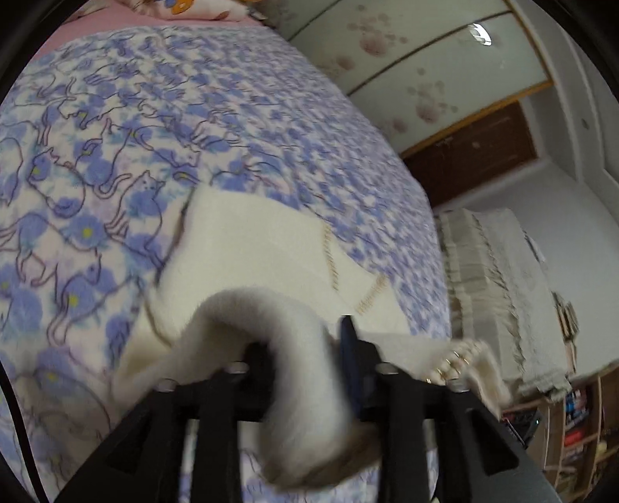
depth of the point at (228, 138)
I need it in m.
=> 0.38 metres
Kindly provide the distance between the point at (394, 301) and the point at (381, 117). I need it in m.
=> 1.79 metres
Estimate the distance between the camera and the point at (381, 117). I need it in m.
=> 1.75 metres
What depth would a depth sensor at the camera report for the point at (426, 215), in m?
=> 1.21 metres
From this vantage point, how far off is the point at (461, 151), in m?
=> 2.22 metres
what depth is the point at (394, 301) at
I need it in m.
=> 0.54 metres
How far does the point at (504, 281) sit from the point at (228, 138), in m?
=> 1.70 metres
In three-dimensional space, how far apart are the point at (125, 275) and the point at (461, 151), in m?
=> 3.07 metres
